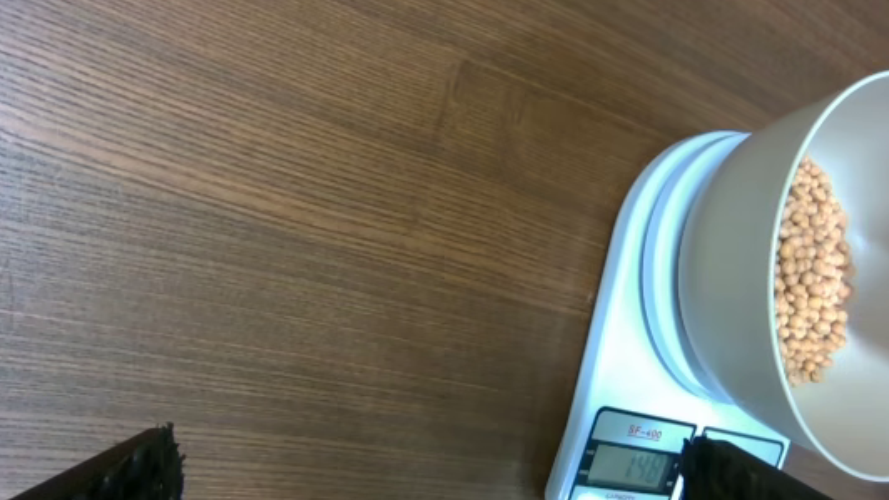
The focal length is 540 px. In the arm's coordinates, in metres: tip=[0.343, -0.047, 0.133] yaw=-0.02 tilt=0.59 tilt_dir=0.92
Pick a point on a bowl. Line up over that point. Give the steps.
Bowl: at (888, 134)
Spot straight below the gripper: (318, 352)
Gap right in the image ~ 0.253 m
Gap up in the image ~ 0.102 m
Image right, in the arm's axes = (cos(yaw), sin(yaw)) = (cos(-0.02), sin(-0.02)) = (1.000, -0.020)
Image up, in the arm's axes = (-sin(yaw), cos(yaw)) = (0.020, 1.000)
Move = gap right * image right + gap up * image up = 0.253 * (1.000, -0.020) + 0.102 * (0.020, 1.000) = (0.255, 0.097) m
Goal = tip + move = (0.343, -0.047) + (0.255, 0.097) = (0.598, 0.050) m
Distance to move = sqrt(0.255**2 + 0.097**2) = 0.273 m
Lined up before the move (within 0.02 m)? 0.273 >= 0.02, so no
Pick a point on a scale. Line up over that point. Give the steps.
Scale: at (650, 400)
Spot straight below the gripper: (318, 352)
Gap right in the image ~ 0.160 m
Gap up in the image ~ -0.028 m
Image right, in the arm's axes = (cos(yaw), sin(yaw)) = (cos(-0.02), sin(-0.02)) = (1.000, -0.020)
Image up, in the arm's axes = (-sin(yaw), cos(yaw)) = (0.020, 1.000)
Move = gap right * image right + gap up * image up = 0.160 * (1.000, -0.020) + (-0.028) * (0.020, 1.000) = (0.159, -0.031) m
Goal = tip + move = (0.343, -0.047) + (0.159, -0.031) = (0.502, -0.078) m
Distance to move = sqrt(0.159**2 + (-0.031)**2) = 0.162 m
Lined up before the move (within 0.02 m)? 0.162 >= 0.02, so no
